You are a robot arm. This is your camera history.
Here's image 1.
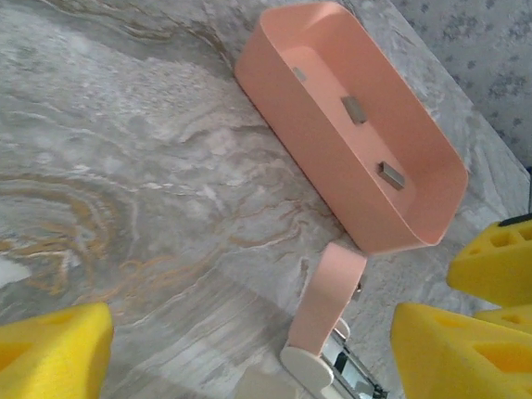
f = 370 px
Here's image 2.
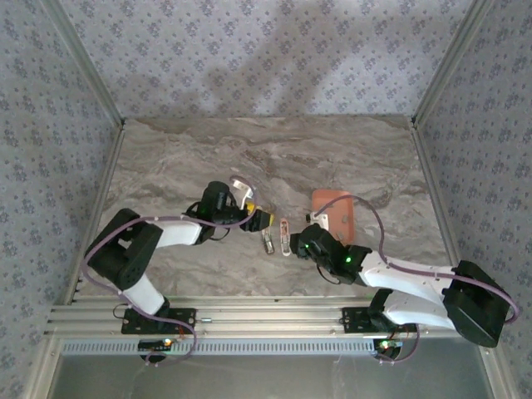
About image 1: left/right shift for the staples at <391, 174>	right 11.4 cm
